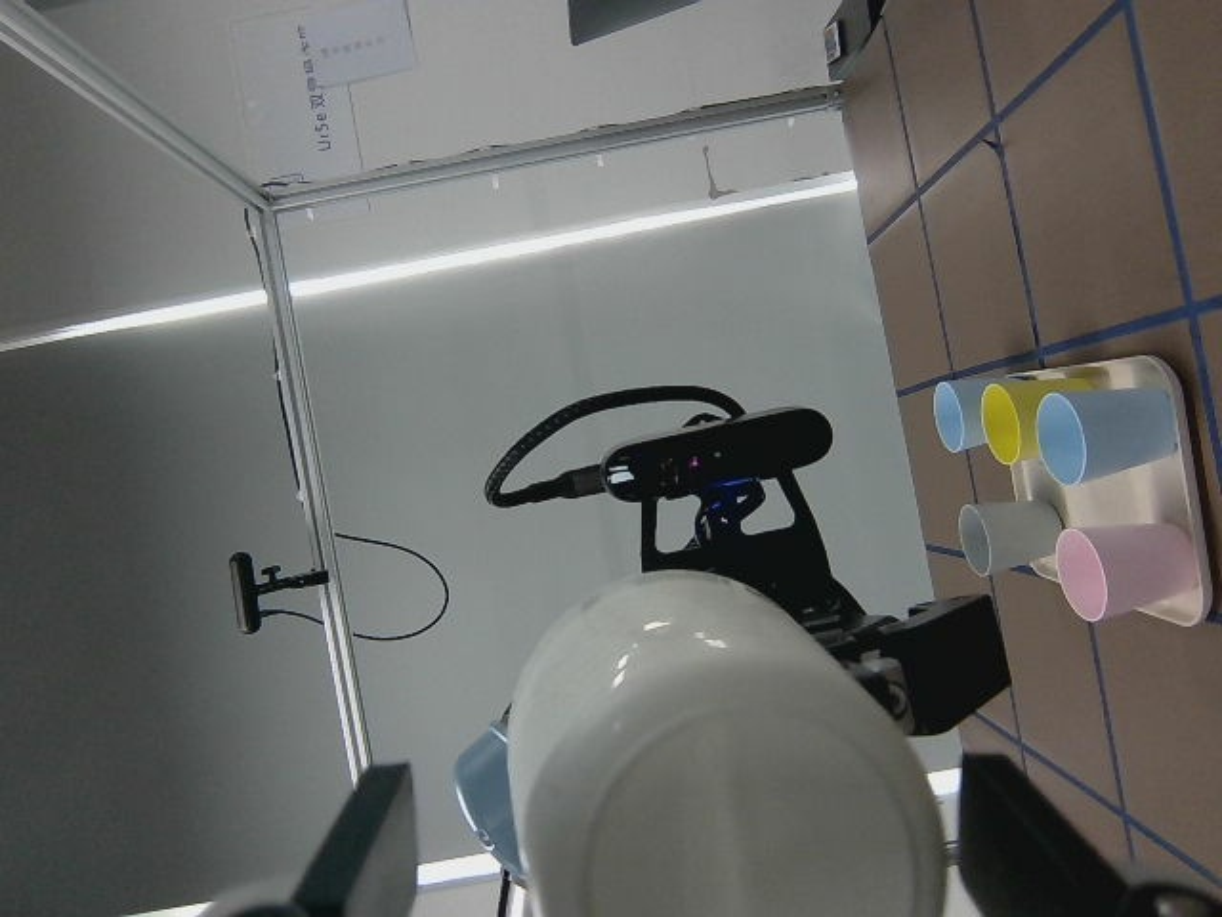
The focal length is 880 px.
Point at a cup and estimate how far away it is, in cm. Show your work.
Location: (1114, 568)
Edge pixels: (1122, 526), (1132, 608)
Span in the image = sqrt((1132 - 1122)^2 + (608 - 526)^2) = 83 px
Real span: about 6.4 cm
Distance = focal length * real span / span in the image = 880 * 6.4 / 83 = 67.9 cm
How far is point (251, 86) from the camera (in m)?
2.476
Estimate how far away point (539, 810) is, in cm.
15.1
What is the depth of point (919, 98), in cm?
106.9
